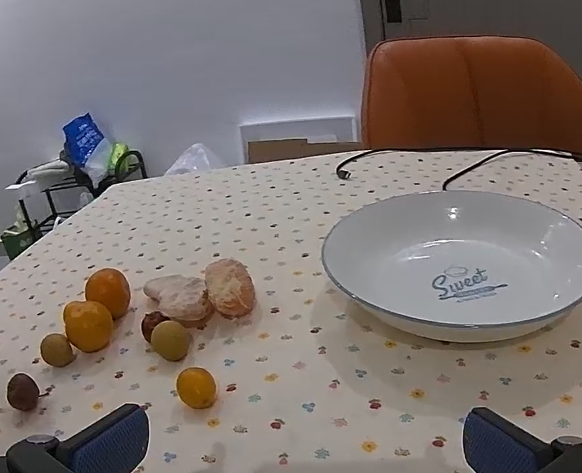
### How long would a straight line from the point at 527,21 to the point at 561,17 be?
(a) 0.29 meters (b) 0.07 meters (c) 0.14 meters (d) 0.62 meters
(c) 0.14 meters

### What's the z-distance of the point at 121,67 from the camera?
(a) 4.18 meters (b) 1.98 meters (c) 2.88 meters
(b) 1.98 meters

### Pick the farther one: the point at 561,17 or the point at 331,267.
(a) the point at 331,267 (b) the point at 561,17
(b) the point at 561,17

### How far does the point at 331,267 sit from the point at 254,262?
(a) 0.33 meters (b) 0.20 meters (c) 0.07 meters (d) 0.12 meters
(d) 0.12 meters

